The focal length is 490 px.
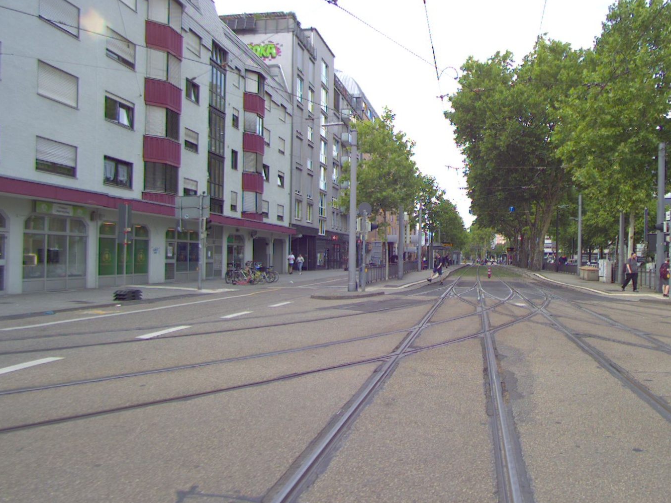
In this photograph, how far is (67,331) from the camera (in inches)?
356

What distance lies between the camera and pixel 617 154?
72.6ft

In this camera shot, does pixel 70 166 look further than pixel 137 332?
Yes

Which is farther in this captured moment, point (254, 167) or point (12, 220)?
point (254, 167)

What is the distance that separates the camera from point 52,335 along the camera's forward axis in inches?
343

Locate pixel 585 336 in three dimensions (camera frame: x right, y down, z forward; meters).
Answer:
(4.64, 1.52, 8.65)

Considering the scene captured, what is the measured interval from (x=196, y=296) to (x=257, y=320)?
6.90 m

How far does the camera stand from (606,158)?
78.5ft

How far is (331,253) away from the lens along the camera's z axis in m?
59.4

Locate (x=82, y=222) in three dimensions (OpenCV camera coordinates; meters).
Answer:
(-10.68, -1.16, 22.28)

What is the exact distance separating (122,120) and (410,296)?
1666cm

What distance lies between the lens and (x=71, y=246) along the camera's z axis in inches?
878

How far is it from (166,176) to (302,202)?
22.6 metres

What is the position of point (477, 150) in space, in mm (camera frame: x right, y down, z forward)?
(13687, -9341, 45950)

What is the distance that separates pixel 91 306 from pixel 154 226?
13622mm

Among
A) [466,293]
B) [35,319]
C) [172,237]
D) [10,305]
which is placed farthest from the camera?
[172,237]

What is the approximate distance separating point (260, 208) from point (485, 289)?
21192mm

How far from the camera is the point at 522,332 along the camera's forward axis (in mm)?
9044

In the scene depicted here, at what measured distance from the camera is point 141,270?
2581 centimetres

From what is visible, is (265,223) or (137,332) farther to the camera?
(265,223)

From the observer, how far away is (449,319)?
10.8 meters

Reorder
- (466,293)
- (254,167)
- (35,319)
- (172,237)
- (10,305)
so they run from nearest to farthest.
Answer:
(35,319), (10,305), (466,293), (172,237), (254,167)

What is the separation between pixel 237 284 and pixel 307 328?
53.9 ft
